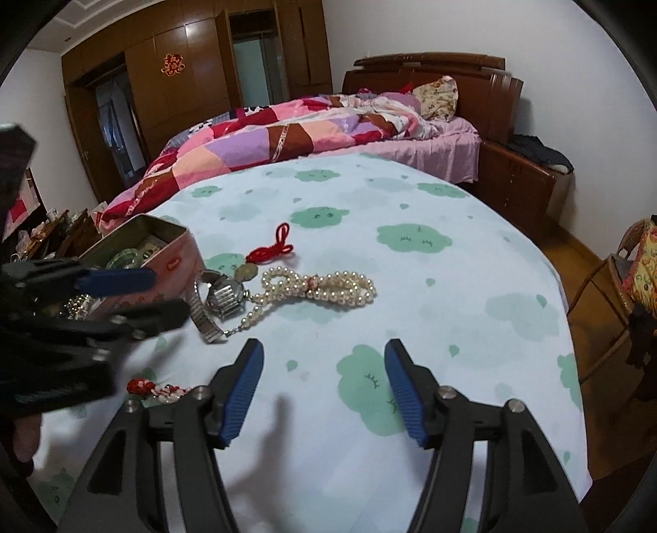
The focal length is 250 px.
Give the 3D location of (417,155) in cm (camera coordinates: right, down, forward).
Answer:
(46.0, -58.8, 102.3)

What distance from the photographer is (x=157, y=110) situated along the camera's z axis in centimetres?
208.2

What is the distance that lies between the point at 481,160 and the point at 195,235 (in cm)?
155.2

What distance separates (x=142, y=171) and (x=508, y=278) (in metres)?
5.15

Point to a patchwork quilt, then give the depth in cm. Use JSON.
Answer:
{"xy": [288, 135], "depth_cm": 90.0}

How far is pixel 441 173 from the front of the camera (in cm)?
112.6

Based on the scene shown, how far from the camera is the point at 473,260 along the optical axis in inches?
7.44

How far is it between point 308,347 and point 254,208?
0.22 m

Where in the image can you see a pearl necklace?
(325, 285)

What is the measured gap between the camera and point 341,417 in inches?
4.72

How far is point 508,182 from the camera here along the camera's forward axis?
103.9 cm

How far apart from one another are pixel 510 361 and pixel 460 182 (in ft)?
5.08

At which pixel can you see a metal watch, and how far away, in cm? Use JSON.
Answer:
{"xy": [224, 297], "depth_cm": 18.7}

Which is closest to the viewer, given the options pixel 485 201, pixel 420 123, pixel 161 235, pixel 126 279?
pixel 126 279

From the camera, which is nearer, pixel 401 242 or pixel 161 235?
pixel 401 242

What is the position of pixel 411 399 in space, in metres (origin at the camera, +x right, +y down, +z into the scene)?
(0.033, 0.044, 0.080)

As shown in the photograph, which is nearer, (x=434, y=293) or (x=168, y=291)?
(x=434, y=293)

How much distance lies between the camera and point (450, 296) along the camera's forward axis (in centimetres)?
16.8

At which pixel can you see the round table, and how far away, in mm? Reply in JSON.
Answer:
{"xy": [452, 287], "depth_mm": 174}

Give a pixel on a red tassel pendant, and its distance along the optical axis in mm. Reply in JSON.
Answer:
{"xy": [152, 388], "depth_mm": 132}

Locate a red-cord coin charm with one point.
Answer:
(269,252)

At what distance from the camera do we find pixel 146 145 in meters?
2.30

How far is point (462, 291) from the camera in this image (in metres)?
0.17
